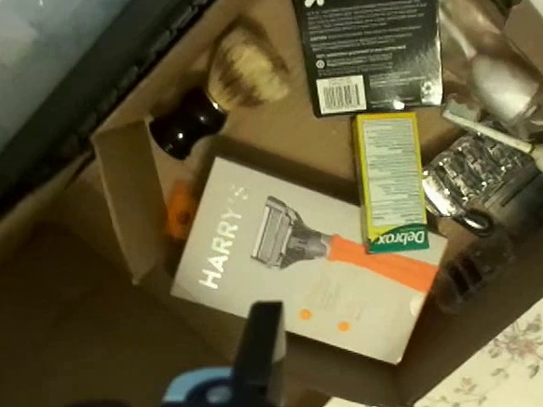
Q1. Estimate the distance from the camera to the spot at pixel column 376, row 289. Use mm. A rough figure will do. Number only.
A1. 524

Q2. Work out how far the shaving brush is from the camera's viewpoint. Use mm. A rough figure will do. Number only.
A2. 486

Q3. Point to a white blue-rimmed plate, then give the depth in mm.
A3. not in the image

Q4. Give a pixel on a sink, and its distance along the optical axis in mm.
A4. sink not found

Q5. Find the black package. Give the pixel, then the depth in mm.
A5. column 368, row 30, 478 mm

